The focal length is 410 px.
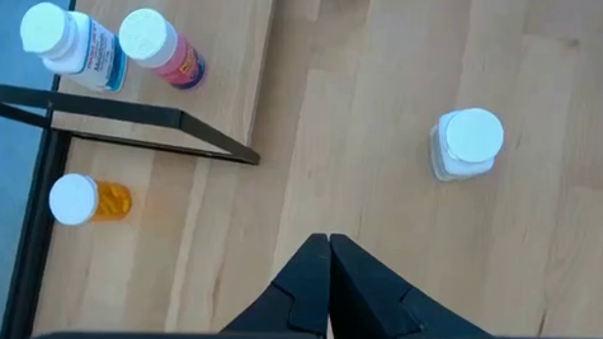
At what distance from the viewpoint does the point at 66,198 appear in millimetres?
357

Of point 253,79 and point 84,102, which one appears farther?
point 253,79

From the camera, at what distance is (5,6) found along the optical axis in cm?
140.8

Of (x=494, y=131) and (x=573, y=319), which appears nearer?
(x=494, y=131)

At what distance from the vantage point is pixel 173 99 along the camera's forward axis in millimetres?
372

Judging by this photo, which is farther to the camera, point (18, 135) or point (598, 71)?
point (18, 135)

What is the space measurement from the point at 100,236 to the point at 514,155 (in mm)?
407

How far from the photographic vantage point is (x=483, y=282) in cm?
35.7

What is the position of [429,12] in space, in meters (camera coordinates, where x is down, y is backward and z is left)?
(-0.148, -0.396, -0.121)

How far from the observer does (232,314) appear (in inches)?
15.17

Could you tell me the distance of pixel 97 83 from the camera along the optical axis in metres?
0.353

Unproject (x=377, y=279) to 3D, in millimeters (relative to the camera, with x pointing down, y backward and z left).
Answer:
(21, -76, -14)

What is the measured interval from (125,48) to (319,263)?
0.273 meters

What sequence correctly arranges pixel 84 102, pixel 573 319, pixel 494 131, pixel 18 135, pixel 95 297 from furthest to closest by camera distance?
pixel 18 135 → pixel 95 297 → pixel 573 319 → pixel 494 131 → pixel 84 102

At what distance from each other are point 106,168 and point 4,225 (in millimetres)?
1169

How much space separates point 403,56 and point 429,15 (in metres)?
0.046

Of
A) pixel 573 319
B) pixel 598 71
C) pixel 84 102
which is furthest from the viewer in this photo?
pixel 598 71

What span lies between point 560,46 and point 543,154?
0.325 ft

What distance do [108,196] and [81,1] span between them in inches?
7.46

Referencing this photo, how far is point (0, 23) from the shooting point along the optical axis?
55.23 inches

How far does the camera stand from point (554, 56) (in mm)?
374

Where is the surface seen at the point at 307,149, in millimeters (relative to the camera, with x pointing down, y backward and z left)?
(-19, -395, -6)

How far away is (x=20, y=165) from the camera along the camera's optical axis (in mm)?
1312
